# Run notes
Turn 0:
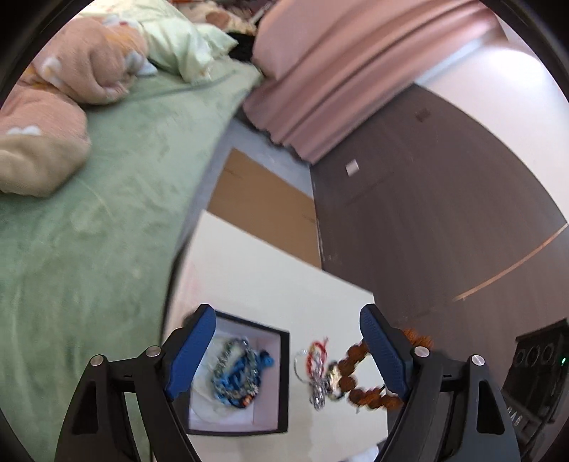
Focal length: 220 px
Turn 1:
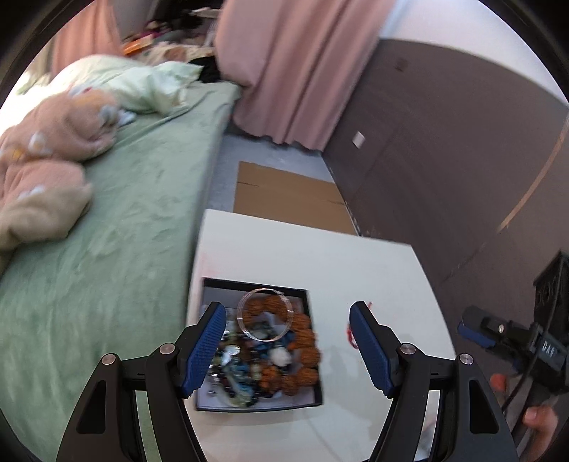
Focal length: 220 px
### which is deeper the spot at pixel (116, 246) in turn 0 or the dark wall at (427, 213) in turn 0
The dark wall at (427, 213) in turn 0.

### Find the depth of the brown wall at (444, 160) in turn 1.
About 665 mm.

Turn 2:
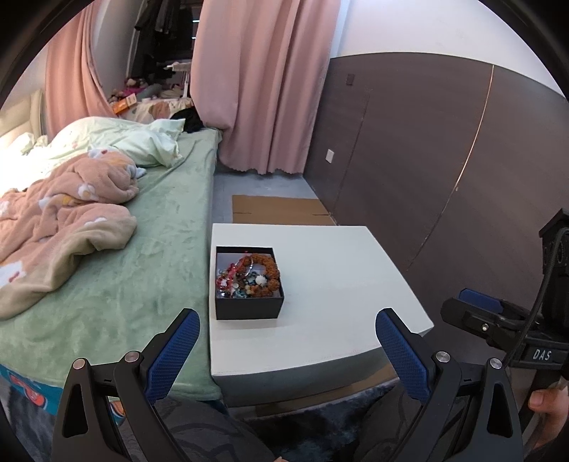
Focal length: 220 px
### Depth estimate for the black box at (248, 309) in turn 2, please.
About 324 mm.

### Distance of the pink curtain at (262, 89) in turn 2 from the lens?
About 1343 mm.

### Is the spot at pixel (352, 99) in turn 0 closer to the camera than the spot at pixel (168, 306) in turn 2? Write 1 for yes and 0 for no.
0

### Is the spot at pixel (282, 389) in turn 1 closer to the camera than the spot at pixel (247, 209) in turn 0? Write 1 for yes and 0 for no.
1

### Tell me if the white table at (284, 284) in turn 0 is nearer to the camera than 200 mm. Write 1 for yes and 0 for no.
0

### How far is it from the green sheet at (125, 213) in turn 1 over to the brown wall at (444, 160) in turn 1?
About 1018 mm.

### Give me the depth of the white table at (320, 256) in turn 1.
About 340 mm.

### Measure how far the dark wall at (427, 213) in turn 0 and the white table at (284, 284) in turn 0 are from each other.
About 807 mm.

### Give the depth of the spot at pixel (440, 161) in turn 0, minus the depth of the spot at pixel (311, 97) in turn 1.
-446 mm.

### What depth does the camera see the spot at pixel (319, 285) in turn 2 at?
About 434 mm.

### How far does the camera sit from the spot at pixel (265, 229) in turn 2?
About 543 mm.

